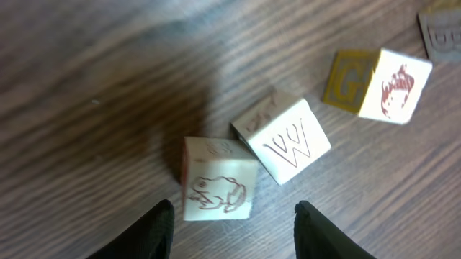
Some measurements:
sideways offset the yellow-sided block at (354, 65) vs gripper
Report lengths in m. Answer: 0.060 m to the right
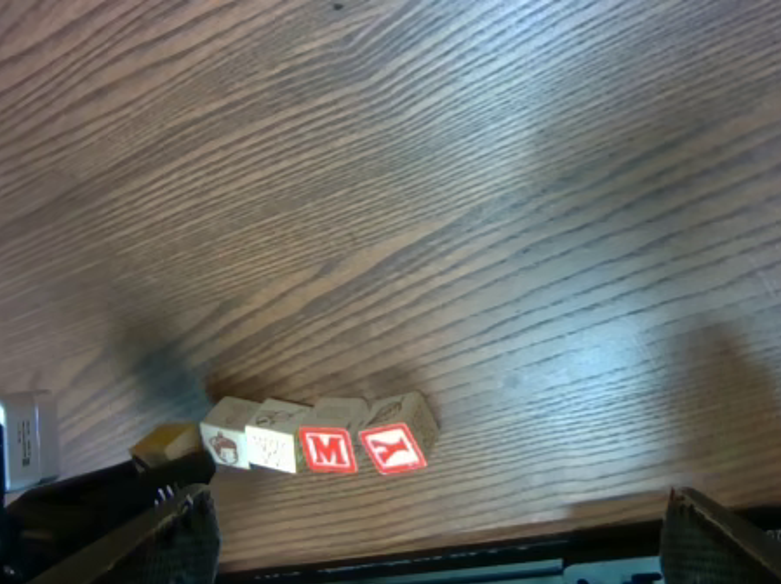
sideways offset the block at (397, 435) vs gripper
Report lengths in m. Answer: 0.022 m to the left
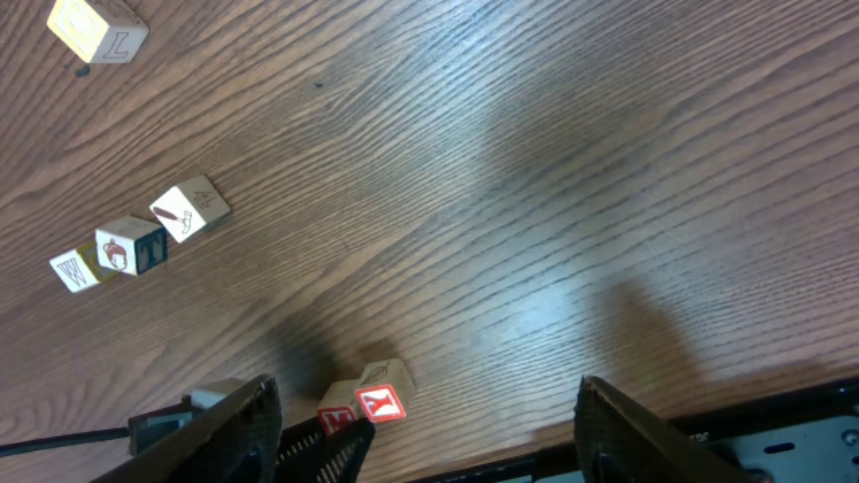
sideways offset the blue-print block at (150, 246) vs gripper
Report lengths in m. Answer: 0.200 m to the left
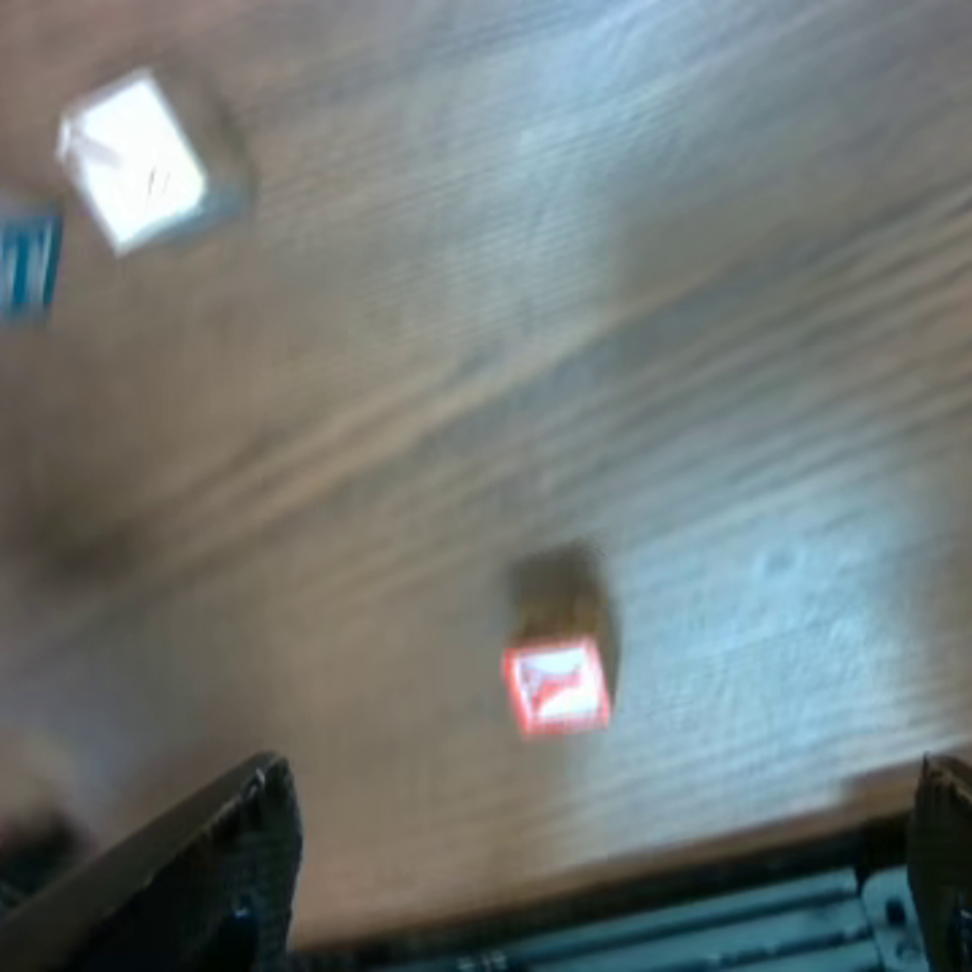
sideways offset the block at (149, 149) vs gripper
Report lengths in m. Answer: 0.116 m to the left
